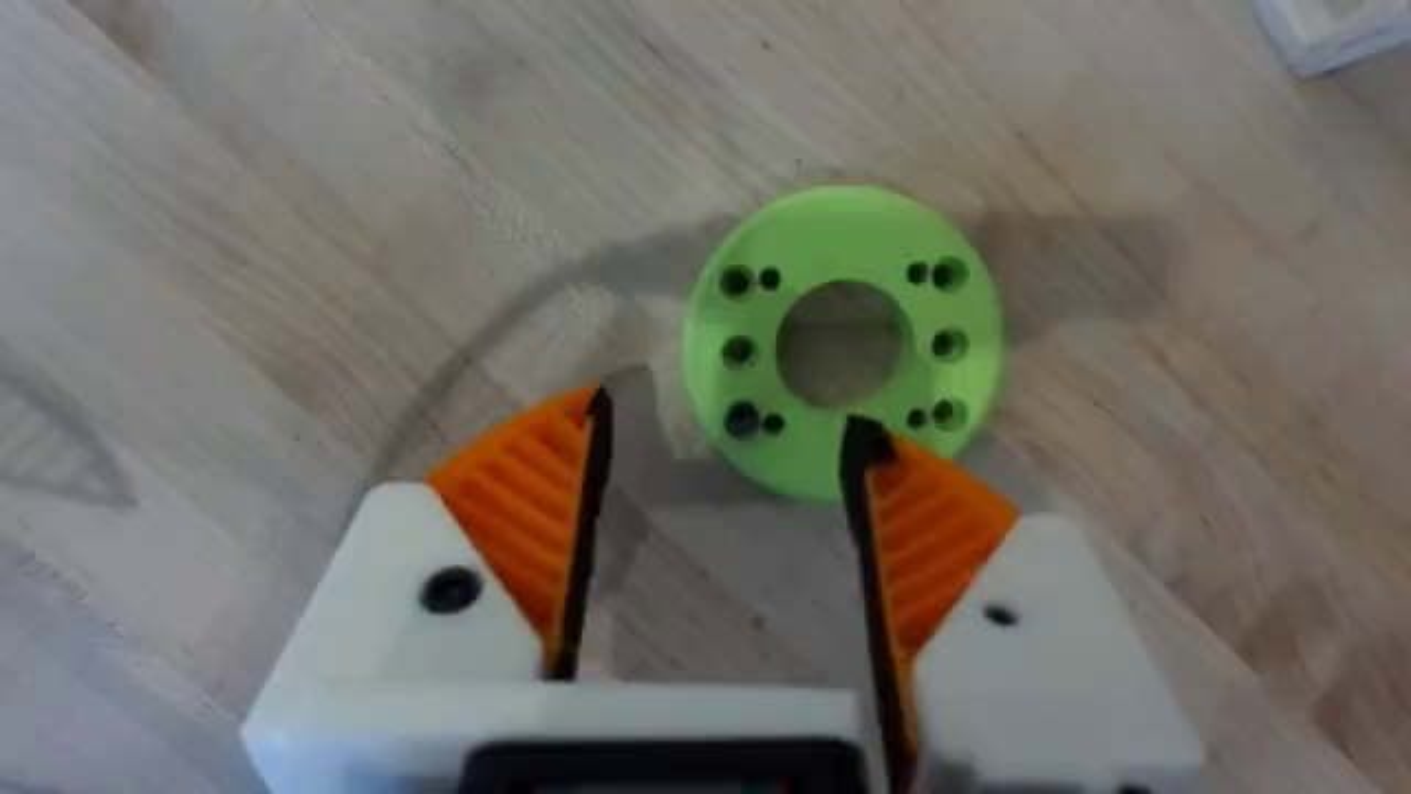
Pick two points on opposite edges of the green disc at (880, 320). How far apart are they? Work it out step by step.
Real size ≈ 8.7 cm
Edge pixels: (690, 392), (991, 280)
Size in pixels = √((991 - 690)² + (392 - 280)²) = 321 px
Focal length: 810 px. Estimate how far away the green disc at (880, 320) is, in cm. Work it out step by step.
Depth = focal length × real size / size in pixels = 810 × 8.7 / 321 = 22.0 cm
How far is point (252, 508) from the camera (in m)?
0.245
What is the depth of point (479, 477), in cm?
17.2
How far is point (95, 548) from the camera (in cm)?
24.6
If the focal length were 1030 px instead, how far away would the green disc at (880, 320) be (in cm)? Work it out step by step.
Depth = focal length × real size / size in pixels = 1030 × 8.7 / 321 = 27.9 cm
